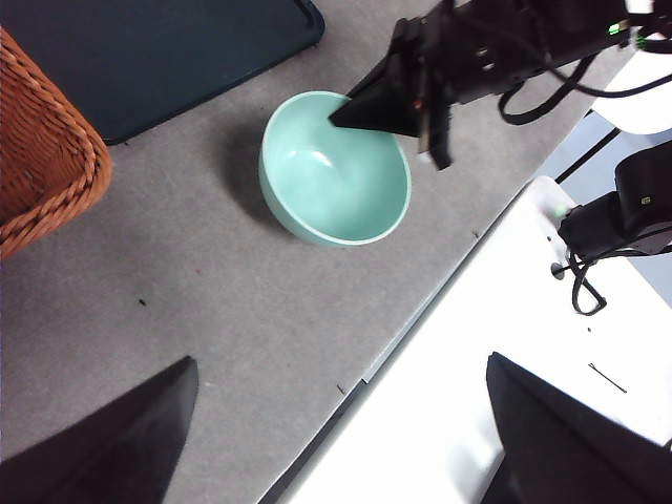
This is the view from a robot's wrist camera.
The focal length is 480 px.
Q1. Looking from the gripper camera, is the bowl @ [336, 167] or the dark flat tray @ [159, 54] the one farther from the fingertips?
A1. dark flat tray

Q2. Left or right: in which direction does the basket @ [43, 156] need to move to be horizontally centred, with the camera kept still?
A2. right

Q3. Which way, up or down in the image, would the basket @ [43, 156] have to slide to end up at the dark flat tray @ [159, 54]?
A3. up

